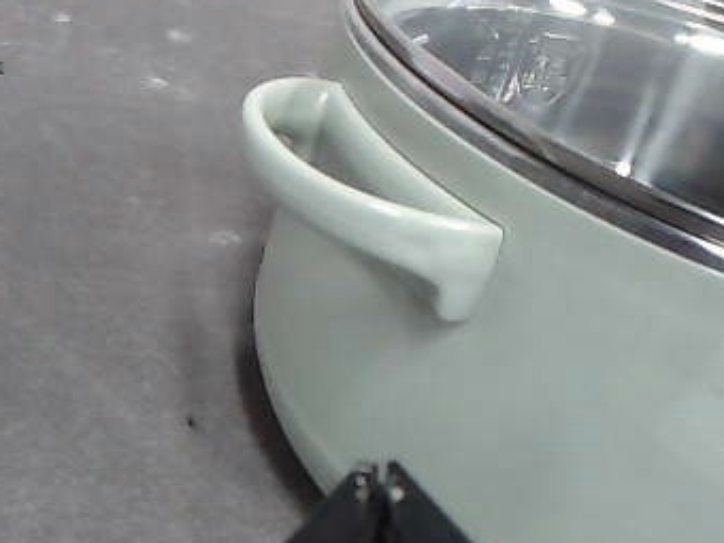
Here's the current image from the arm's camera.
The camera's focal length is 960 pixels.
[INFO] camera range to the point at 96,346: 33 cm
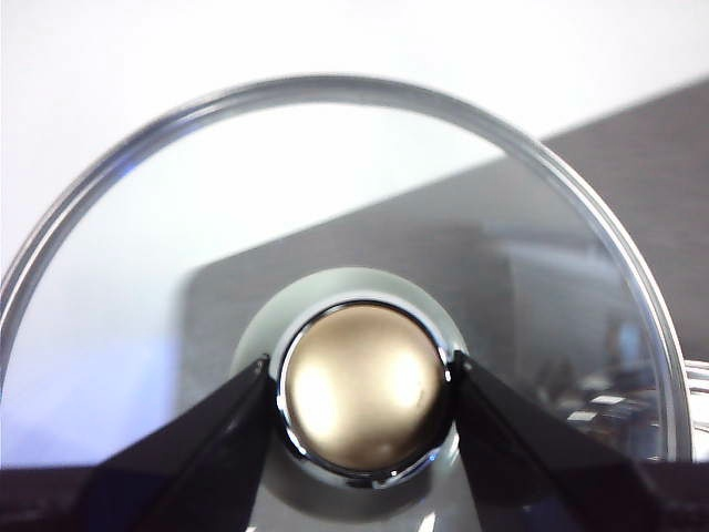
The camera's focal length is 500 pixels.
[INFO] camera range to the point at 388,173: 72 cm
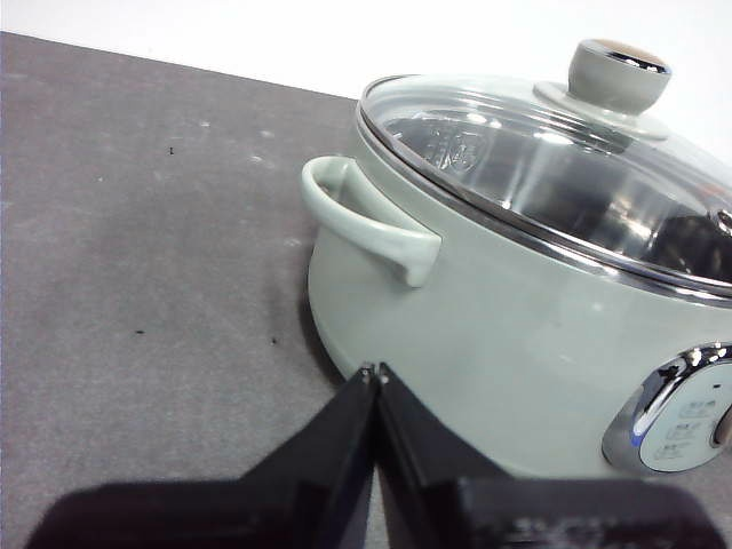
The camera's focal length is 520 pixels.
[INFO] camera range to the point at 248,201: 44 cm
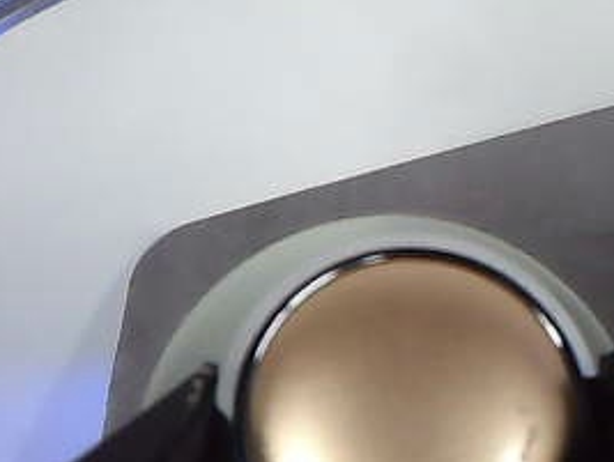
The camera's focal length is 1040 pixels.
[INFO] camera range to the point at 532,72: 73 cm
